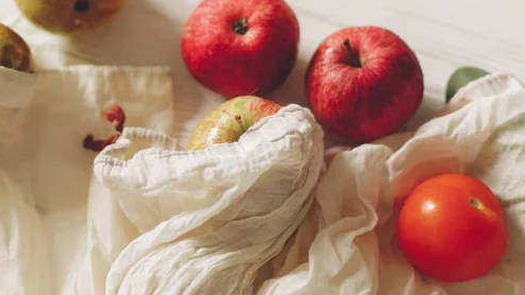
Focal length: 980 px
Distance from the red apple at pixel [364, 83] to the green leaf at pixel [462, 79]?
roughly 7.7 cm
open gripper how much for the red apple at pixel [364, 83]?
roughly 7.1 cm
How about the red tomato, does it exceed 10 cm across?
no
